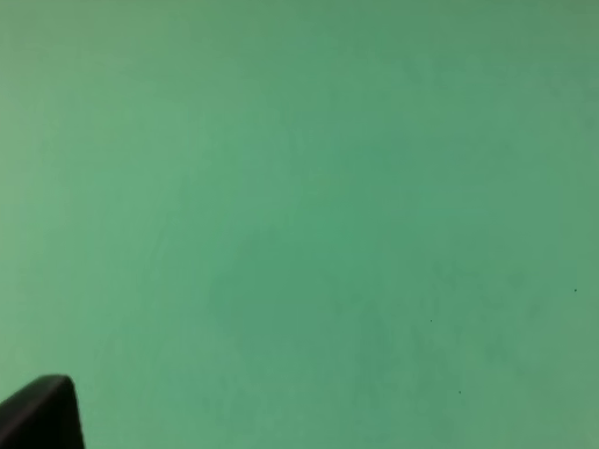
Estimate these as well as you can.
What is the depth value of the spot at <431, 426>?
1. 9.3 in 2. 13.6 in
2
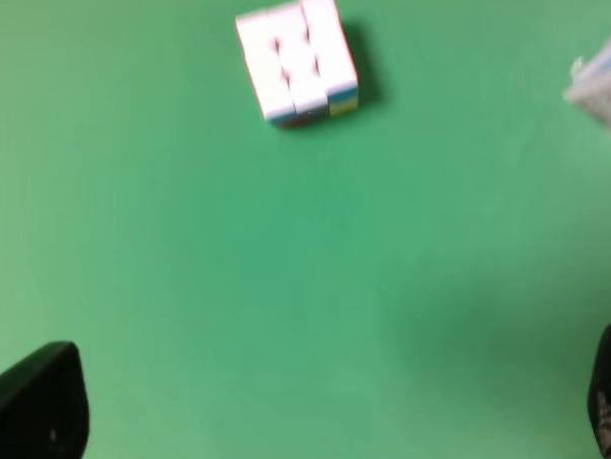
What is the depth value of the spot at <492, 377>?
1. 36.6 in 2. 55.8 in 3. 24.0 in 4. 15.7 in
4
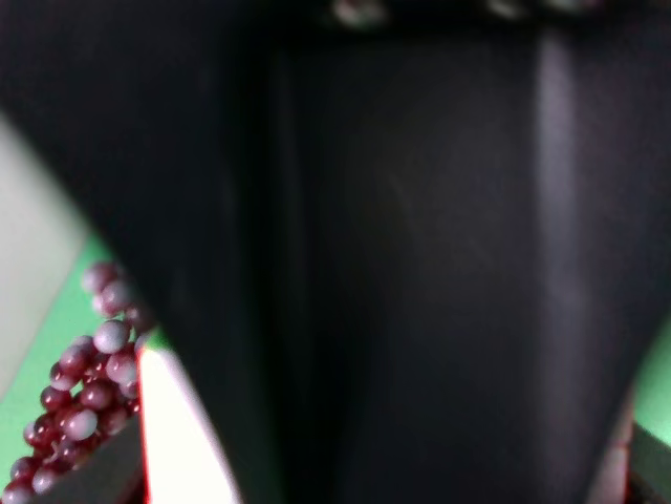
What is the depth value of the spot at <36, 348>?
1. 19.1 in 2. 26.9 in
1
